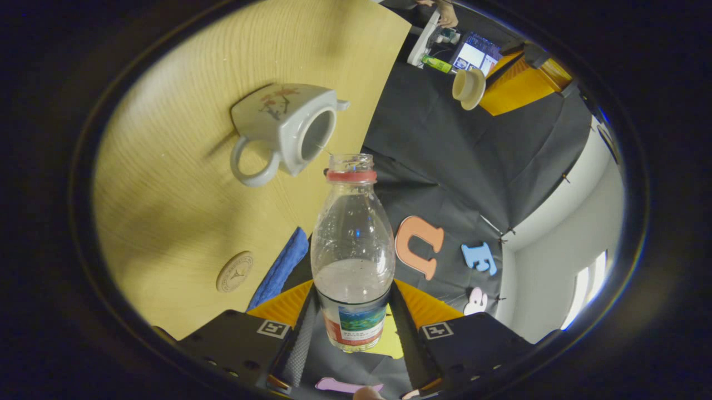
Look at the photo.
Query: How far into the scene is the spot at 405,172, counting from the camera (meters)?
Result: 0.815 m
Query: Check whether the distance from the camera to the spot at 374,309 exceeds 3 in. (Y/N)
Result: Y
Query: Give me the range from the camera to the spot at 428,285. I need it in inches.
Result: 29.3 in
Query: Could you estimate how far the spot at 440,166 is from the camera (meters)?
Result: 0.816 m
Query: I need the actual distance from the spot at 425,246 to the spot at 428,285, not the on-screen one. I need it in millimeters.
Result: 211 mm
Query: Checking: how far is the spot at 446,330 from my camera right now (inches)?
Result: 2.5 in
